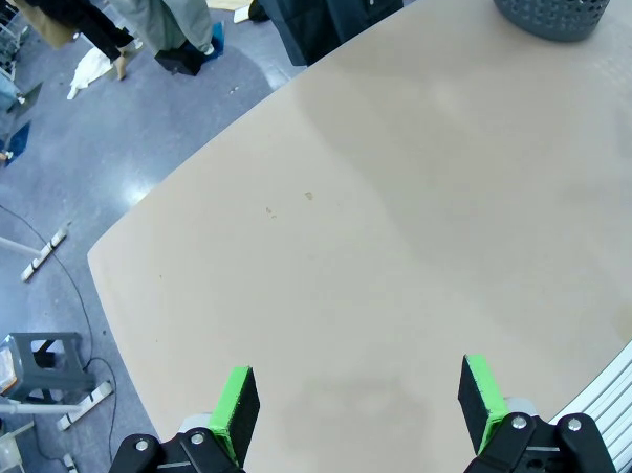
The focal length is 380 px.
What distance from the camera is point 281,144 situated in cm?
51.6

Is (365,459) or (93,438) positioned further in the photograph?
(93,438)

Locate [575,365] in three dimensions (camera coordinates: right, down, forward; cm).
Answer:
(29.1, 14.3, 33.6)

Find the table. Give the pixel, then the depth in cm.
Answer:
[350, 200], 46.5 cm

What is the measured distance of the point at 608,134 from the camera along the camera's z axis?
1.289ft

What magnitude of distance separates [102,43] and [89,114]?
1.597 ft

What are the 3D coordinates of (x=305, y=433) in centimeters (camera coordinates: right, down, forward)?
(-1.2, 22.8, 39.8)

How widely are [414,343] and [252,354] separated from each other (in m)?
0.194

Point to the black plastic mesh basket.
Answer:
[554,9]

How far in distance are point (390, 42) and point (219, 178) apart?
0.331 metres

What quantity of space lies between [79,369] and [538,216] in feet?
6.201

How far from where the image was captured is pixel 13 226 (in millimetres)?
2058

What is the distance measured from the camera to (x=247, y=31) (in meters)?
1.888

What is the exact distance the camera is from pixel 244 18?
1952 millimetres

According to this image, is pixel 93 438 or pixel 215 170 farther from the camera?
pixel 93 438

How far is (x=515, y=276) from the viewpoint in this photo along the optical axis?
385 mm

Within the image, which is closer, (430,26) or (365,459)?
(365,459)

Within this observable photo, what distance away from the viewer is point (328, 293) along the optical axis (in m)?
0.439

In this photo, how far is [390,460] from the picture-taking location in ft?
1.195
